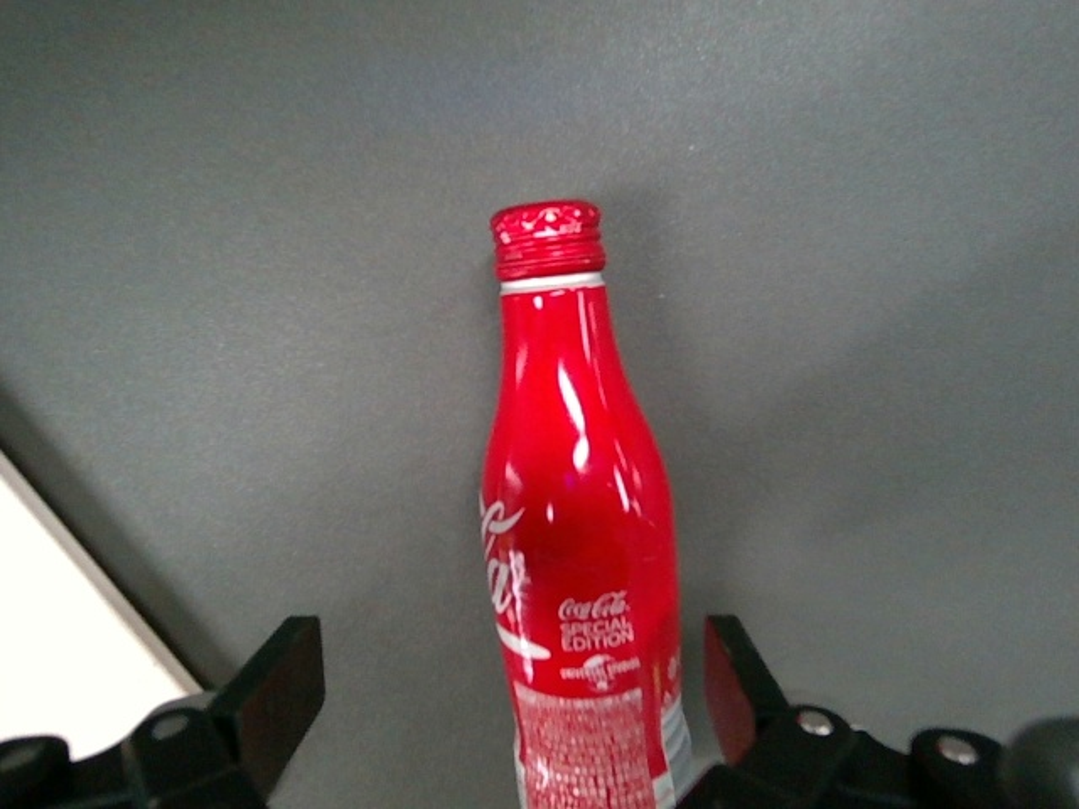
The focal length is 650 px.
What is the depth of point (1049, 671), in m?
0.208
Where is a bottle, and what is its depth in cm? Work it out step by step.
Position in the image: (575, 492)
Endpoints: (481, 514), (669, 500)
Span in the image = √((669 - 481)² + (514 - 500)²) = 189 px
Real span ≈ 4.8 cm
Depth = focal length × real span / span in the image = 650 × 4.8 / 189 = 16.5 cm
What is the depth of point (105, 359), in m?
0.201
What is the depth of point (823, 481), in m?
0.199
